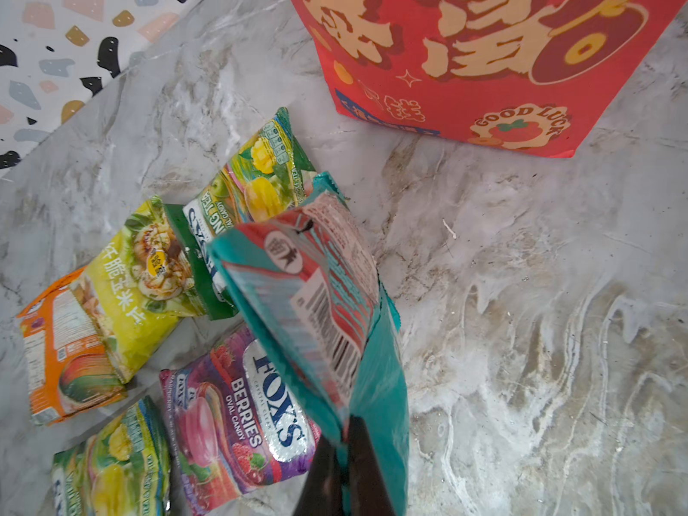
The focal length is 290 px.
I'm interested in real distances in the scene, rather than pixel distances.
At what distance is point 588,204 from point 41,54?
63.6 cm

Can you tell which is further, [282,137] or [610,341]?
[282,137]

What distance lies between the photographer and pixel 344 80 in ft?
0.721

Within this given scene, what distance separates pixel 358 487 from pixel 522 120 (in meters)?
0.207

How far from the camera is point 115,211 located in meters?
0.376

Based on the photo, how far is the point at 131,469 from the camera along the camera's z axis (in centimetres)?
27.6

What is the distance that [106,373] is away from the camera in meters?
0.309

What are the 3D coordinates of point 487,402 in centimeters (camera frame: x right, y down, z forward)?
(10.9, 10.3, 21.4)

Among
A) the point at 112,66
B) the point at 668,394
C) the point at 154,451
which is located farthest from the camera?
the point at 112,66

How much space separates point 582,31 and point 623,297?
0.167m

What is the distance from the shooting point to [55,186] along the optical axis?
422 millimetres

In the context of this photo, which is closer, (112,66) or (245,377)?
(245,377)

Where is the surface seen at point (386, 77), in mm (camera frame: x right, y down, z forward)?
(27, -104, 183)

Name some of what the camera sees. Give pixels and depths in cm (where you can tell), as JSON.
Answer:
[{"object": "green packet", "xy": [254, 179], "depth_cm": 28.3}, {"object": "orange packet", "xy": [62, 344], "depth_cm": 31.6}, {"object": "purple packet", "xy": [236, 415], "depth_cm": 23.9}, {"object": "yellow packet", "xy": [138, 286], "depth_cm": 27.7}, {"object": "teal-red packet", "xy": [325, 303]}, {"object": "green-yellow packet", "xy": [112, 465], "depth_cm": 27.7}]

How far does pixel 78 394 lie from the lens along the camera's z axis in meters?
0.305

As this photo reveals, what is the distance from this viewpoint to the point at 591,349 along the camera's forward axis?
0.199 meters

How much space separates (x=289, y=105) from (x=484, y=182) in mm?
212

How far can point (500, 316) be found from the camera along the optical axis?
221 millimetres
